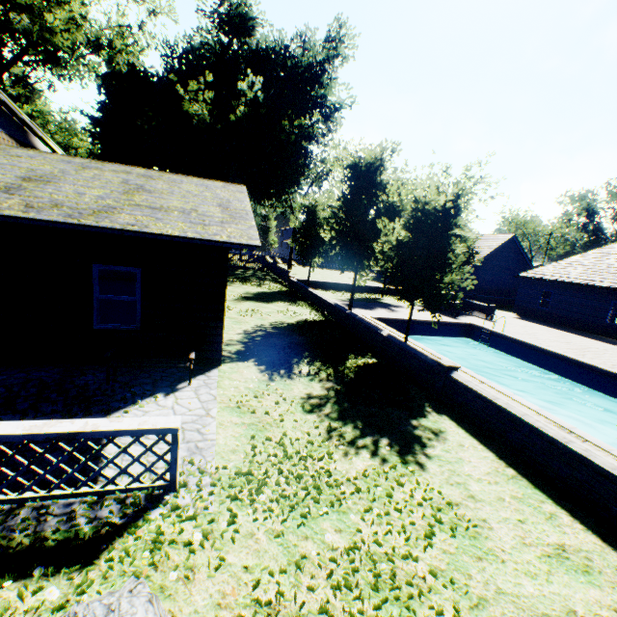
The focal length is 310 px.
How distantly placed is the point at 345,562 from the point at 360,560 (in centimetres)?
18

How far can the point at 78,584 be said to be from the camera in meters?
3.03

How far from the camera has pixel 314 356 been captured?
10234mm

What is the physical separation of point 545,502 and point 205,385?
273 inches

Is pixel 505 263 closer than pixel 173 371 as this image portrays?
No

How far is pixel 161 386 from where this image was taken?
7.21m

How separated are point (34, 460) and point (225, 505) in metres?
2.43

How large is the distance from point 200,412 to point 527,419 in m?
6.55

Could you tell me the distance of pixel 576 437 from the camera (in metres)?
7.23

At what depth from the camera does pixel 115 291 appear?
16.6 metres

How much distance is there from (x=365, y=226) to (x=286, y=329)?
6495mm

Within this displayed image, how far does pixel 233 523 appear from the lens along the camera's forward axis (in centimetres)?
395

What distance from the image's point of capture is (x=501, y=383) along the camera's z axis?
54.3ft

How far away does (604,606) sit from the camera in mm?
3504

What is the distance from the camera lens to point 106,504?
395 centimetres

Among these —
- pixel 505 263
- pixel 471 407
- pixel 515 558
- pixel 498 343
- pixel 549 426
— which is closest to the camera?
pixel 515 558

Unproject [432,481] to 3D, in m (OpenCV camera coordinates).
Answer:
(2.08, 2.90, 5.17)

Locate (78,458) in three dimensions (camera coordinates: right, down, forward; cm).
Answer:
(-296, 193, 397)

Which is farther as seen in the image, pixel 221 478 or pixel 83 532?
pixel 221 478

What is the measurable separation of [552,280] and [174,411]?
29.5m

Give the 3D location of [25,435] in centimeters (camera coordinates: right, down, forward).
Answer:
(-326, 146, 356)

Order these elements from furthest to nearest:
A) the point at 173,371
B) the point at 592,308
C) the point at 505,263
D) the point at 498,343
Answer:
the point at 505,263 > the point at 592,308 > the point at 498,343 > the point at 173,371

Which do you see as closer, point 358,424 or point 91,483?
point 91,483
